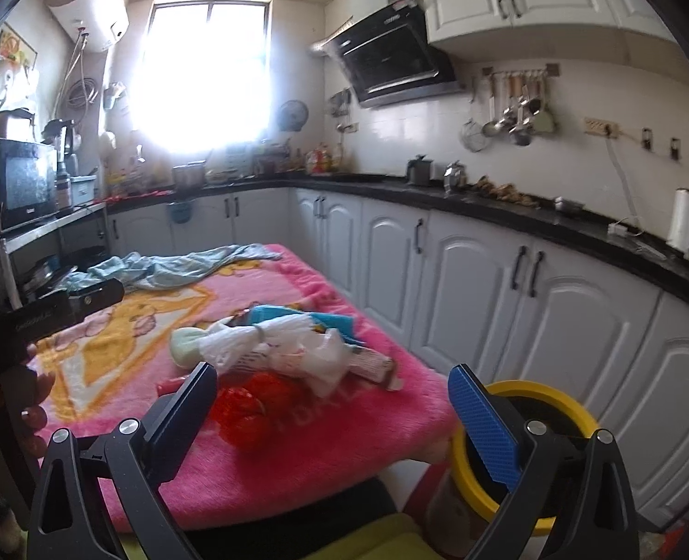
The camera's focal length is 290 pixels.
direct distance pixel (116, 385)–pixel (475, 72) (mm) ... 1766
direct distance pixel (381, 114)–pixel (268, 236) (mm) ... 1186
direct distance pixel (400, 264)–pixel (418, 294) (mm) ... 143
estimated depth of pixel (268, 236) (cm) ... 190
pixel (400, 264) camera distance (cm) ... 111
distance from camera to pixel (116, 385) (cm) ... 28
